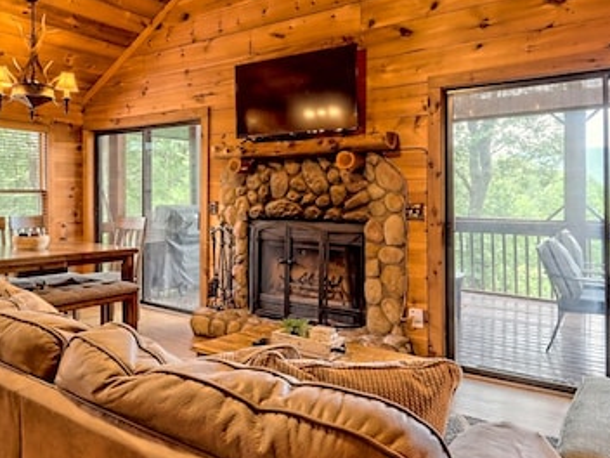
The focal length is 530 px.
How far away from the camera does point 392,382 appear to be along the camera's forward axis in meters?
1.09

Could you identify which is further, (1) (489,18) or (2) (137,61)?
(2) (137,61)

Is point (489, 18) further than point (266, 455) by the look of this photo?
Yes

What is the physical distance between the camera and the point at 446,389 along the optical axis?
1138mm

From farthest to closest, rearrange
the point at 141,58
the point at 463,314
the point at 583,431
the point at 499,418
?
the point at 141,58 > the point at 463,314 > the point at 499,418 > the point at 583,431

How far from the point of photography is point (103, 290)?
3673 millimetres

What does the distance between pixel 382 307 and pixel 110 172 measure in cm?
360

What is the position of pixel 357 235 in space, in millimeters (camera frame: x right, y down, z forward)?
(370, 35, 4241)

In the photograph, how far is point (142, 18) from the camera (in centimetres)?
515

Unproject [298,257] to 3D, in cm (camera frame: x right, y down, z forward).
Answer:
(-8, 23, 454)

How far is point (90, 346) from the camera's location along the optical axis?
42.7 inches

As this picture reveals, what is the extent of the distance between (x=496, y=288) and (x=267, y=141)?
6.86ft

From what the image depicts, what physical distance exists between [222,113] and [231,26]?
82cm

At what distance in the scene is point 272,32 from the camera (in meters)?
4.63

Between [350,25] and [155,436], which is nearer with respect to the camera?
[155,436]

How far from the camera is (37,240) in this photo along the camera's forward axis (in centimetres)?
364

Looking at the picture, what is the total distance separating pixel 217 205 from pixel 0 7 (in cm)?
262

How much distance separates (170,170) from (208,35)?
1424mm

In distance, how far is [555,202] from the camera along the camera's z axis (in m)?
3.80

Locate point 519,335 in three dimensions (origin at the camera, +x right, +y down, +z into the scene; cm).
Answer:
(146, 73, 419)

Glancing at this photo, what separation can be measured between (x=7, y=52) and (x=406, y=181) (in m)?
3.92

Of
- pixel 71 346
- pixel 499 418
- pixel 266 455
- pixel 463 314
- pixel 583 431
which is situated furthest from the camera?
pixel 463 314

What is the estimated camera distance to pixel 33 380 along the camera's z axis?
110 cm
